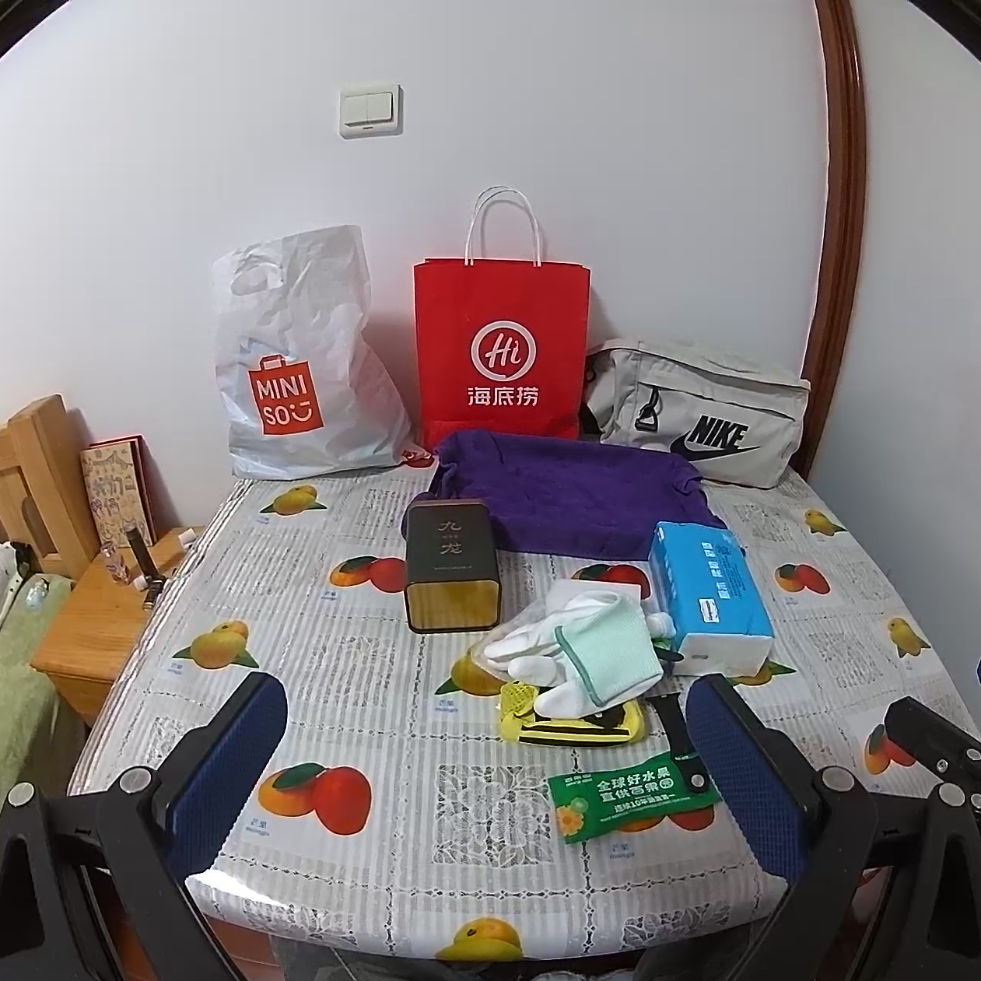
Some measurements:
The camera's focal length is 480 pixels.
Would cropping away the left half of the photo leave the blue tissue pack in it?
yes
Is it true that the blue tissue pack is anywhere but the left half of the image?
yes
